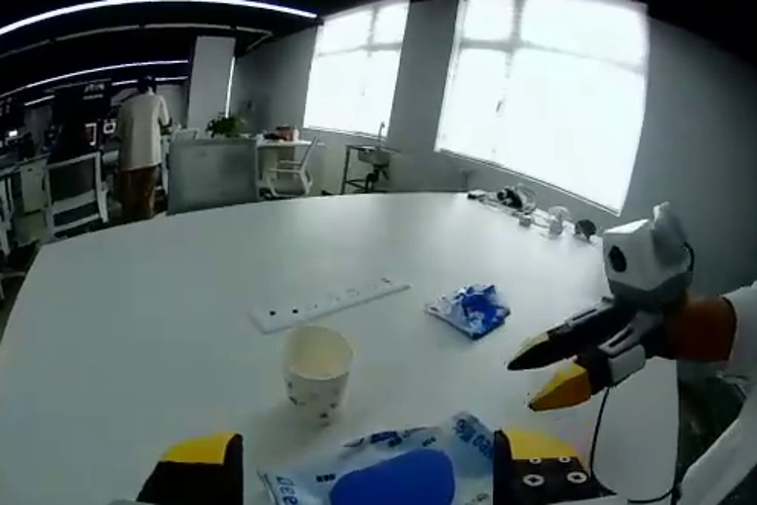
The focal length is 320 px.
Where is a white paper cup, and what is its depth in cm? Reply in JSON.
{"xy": [316, 351], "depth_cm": 31.2}
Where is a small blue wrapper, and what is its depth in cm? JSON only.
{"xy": [475, 312], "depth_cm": 52.0}
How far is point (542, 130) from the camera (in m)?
1.982
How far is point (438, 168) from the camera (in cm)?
275.3
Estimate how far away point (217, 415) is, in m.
0.286
